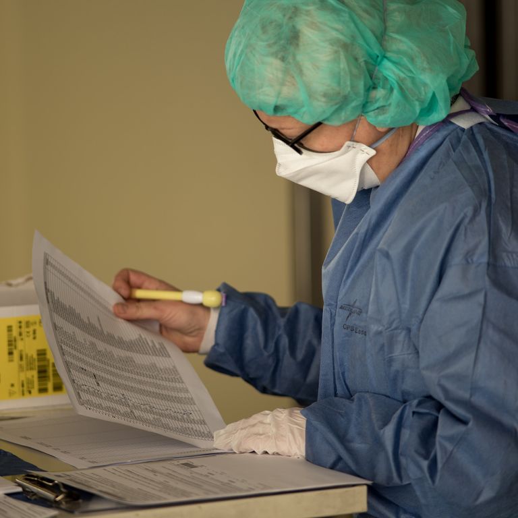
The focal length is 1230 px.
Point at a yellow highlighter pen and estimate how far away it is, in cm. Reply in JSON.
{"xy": [182, 296], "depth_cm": 146.2}
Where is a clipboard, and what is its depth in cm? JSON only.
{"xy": [63, 494], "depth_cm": 101.3}
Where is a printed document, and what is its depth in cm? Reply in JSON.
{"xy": [117, 356], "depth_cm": 133.0}
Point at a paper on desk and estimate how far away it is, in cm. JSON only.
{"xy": [202, 477], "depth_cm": 106.5}
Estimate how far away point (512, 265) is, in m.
1.115
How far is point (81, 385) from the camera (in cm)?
121.2
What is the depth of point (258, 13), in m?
1.206
